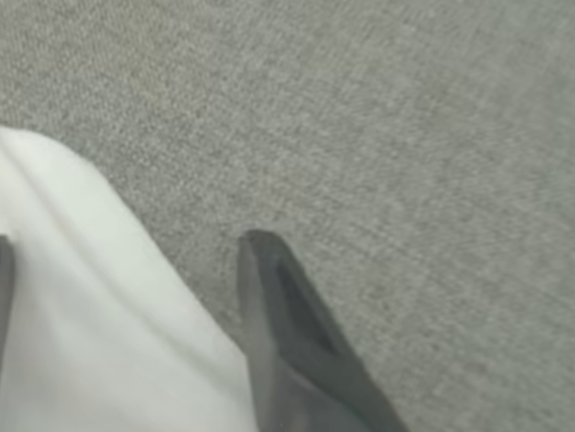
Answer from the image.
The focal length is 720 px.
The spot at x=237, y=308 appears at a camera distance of 108 mm.
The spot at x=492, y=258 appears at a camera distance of 117 mm.
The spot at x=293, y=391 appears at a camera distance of 83 mm.
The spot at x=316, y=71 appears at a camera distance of 126 mm.
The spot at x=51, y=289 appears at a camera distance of 99 mm.
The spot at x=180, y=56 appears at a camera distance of 122 mm.
